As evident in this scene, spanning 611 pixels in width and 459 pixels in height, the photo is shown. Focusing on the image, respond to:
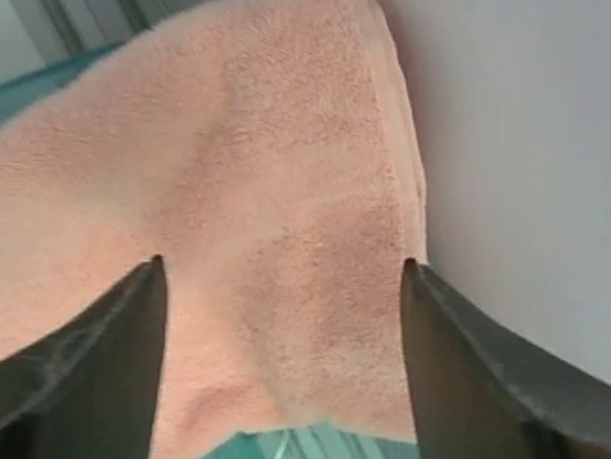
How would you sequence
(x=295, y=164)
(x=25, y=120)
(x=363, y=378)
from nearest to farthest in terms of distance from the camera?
1. (x=25, y=120)
2. (x=295, y=164)
3. (x=363, y=378)

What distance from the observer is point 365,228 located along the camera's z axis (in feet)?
0.786

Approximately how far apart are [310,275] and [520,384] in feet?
0.534

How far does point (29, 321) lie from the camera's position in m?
0.215

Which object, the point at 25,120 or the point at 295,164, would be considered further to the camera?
the point at 295,164

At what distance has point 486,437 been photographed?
0.089m

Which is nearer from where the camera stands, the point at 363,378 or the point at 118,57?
the point at 118,57

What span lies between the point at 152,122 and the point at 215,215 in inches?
1.43

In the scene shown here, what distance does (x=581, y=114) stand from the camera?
0.591 ft

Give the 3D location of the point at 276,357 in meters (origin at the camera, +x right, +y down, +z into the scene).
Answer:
(-0.011, 0.045, 0.266)

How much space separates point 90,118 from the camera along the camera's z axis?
0.672ft

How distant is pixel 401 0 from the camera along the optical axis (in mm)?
210

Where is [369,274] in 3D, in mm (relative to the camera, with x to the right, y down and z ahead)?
(21, 14, 248)

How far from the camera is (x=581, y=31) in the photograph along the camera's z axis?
0.543ft

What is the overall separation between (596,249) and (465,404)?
0.121 metres

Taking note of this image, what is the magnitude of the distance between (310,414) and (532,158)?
0.135 m

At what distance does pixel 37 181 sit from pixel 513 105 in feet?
0.430

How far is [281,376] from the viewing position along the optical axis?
0.892 ft

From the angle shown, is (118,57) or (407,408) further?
(407,408)

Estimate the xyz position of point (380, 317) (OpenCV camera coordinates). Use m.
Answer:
(0.025, 0.030, 0.256)

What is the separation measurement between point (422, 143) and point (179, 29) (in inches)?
3.43

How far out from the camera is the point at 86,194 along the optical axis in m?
0.209

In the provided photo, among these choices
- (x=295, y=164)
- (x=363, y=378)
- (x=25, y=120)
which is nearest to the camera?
(x=25, y=120)
